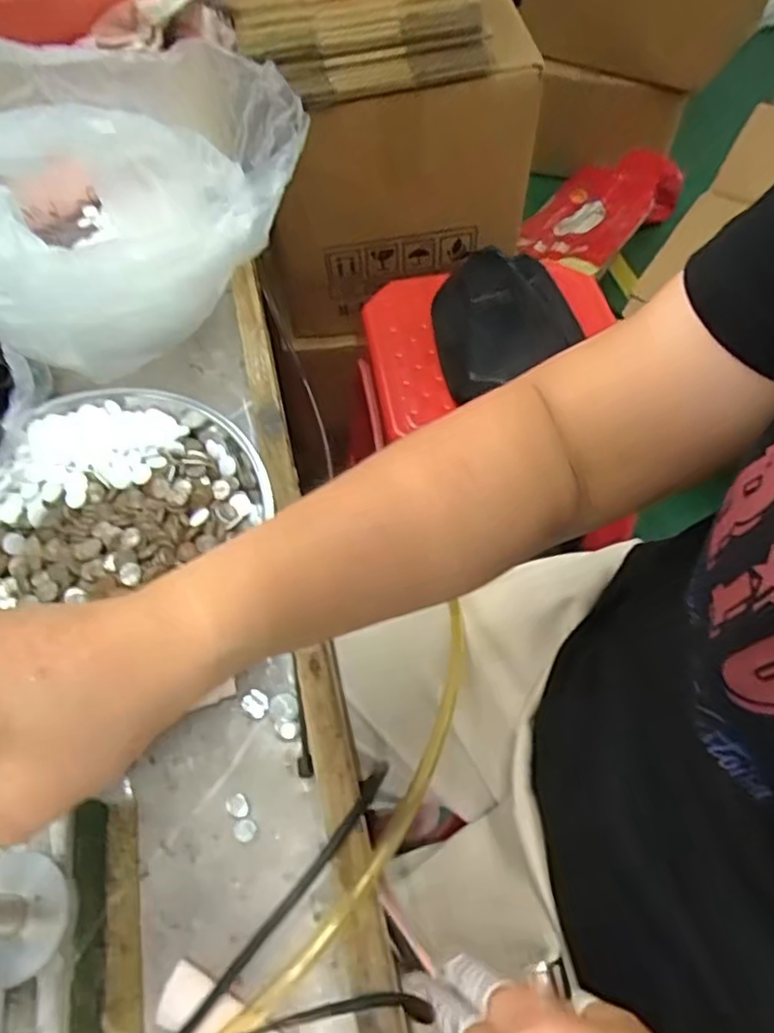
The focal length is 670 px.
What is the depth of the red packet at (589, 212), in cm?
141.7
